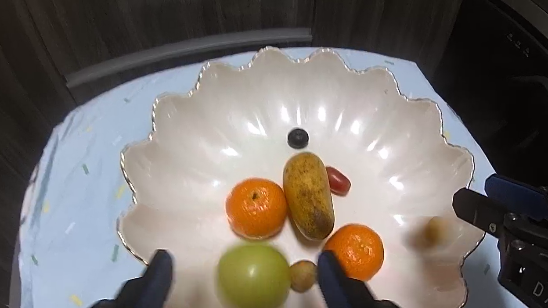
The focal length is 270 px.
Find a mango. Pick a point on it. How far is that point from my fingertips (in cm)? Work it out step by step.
Where the fingertips would meet: at (244, 256), depth: about 13.1 cm
Mango: at (308, 196), depth: about 17.8 cm
Forward = object depth - fingertip depth = 17.8 - 13.1 = 4.7 cm
Right of the fingertips: about 4.3 cm
Down from the fingertips: about -2.8 cm
Distance = sqrt(forward^2 + right^2 + down^2) = sqrt(4.7^2 + 4.3^2 + (-2.8)^2) = 7.0 cm
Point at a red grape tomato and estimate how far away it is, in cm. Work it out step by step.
Location: (338, 180)
Opposite edges: (337, 169), (342, 196)
Apparent span = sqrt((342 - 337)^2 + (196 - 169)^2) = 27 px
Real span: about 2.4 cm
Depth = focal length * real span / apparent span = 270 * 2.4 / 27 = 24.0 cm
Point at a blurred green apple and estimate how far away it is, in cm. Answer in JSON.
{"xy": [253, 282], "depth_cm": 15.4}
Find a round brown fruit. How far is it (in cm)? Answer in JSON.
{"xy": [429, 231], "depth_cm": 18.5}
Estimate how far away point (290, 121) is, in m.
0.270
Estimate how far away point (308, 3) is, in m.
0.460
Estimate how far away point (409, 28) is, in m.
0.512
